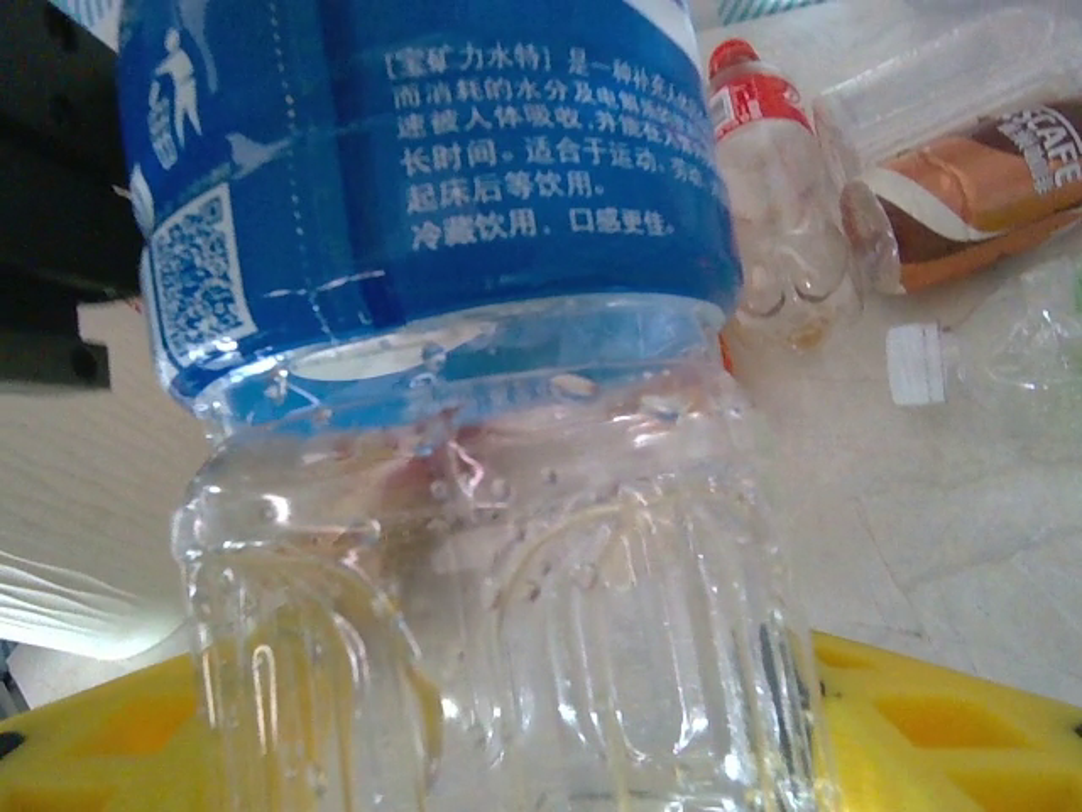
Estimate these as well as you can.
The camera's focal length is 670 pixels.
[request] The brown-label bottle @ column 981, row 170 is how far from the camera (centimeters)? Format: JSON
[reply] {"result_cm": 26.4}
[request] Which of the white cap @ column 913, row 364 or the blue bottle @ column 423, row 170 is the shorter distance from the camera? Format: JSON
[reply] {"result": "blue bottle"}
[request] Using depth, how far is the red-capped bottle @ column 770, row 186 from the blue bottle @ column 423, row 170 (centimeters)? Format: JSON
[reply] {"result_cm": 31.2}
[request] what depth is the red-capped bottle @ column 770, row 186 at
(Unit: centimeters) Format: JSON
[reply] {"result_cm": 33.1}
